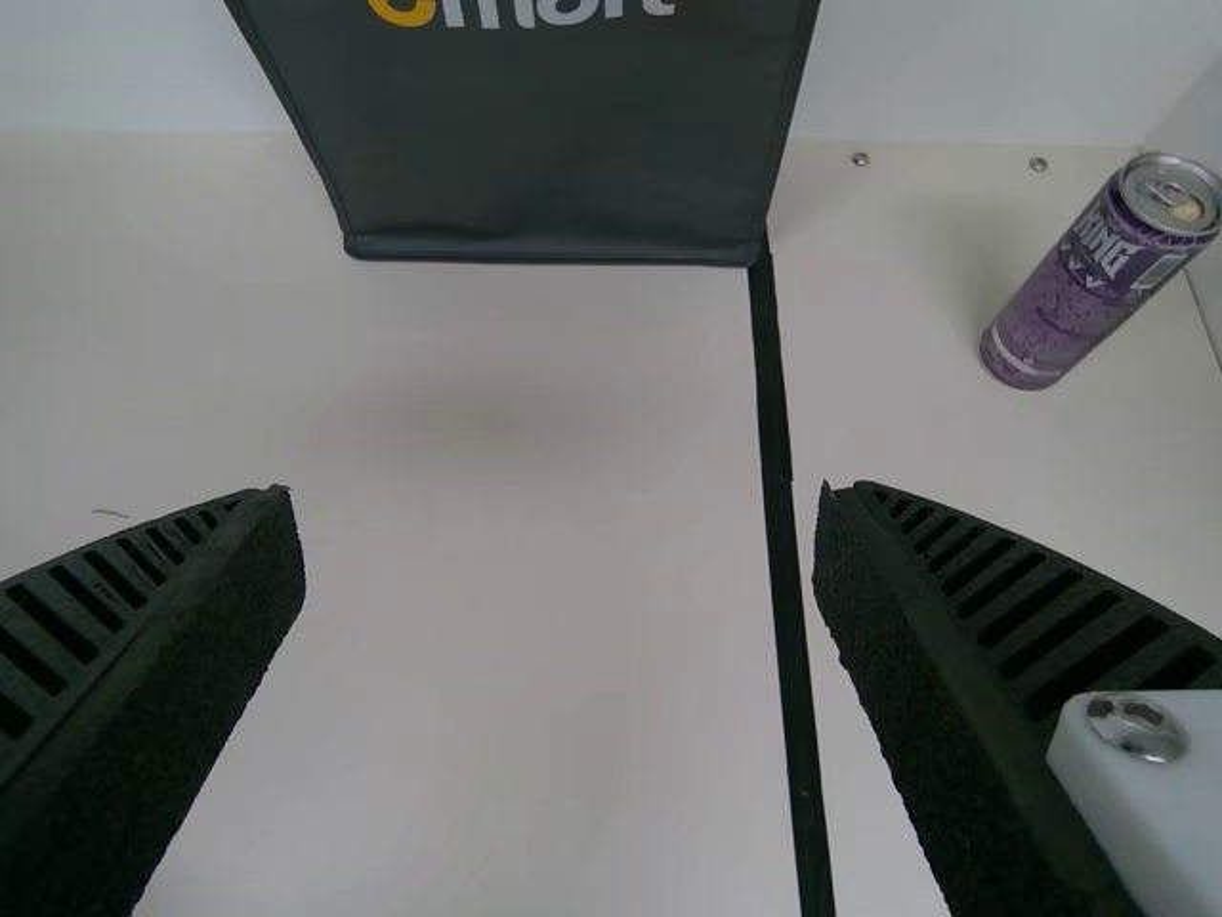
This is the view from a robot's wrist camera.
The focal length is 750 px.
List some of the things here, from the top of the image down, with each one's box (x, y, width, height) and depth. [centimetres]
- dark gray bag: [227, 0, 590, 266]; 44.4 cm
- purple soda can: [980, 153, 242, 237]; 36.7 cm

